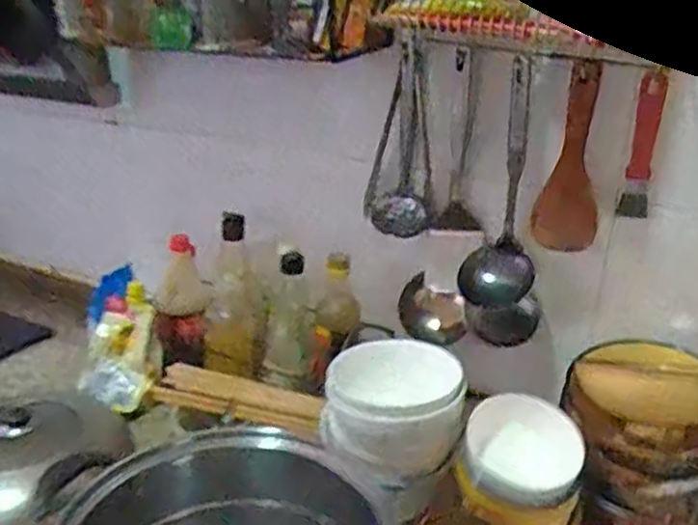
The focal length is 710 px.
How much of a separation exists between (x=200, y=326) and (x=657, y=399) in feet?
2.051

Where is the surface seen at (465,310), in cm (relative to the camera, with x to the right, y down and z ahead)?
(15.1, 6.2, 92.7)

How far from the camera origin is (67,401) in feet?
3.328

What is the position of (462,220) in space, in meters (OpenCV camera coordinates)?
(0.149, -0.055, 0.934)

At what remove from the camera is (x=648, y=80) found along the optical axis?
0.774 meters

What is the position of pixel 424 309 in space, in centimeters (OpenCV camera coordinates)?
(10.3, 6.4, 96.8)

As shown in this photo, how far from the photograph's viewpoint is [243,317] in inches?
41.67

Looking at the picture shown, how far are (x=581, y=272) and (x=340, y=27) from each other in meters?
0.415

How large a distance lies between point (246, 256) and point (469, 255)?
353 mm

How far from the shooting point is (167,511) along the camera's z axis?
70.0cm

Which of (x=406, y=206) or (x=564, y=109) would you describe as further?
(x=406, y=206)

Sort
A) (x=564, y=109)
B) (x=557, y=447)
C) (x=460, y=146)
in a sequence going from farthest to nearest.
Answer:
(x=460, y=146)
(x=564, y=109)
(x=557, y=447)

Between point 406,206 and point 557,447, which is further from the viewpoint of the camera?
point 406,206

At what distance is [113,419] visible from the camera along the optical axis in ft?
3.377

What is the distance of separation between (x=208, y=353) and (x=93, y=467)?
0.386m

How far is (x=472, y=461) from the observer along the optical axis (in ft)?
2.480

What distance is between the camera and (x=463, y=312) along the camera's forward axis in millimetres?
929

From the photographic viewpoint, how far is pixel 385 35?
0.856 m

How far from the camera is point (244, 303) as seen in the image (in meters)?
1.050

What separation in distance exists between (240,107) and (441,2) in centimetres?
34.3

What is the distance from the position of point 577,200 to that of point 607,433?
0.270 metres

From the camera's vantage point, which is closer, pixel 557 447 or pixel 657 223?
pixel 557 447

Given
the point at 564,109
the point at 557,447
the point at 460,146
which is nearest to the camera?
the point at 557,447
